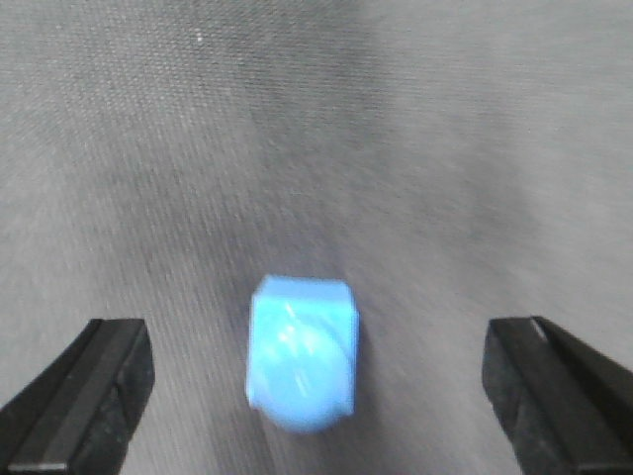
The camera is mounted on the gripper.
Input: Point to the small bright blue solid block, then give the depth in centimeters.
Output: (303,366), 14.7 centimeters
